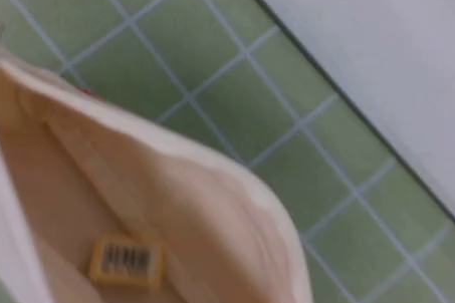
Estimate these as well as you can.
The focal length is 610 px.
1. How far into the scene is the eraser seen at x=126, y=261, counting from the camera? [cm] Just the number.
29.5
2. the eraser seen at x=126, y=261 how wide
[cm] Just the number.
2.4
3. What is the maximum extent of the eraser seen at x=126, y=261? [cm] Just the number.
3.6
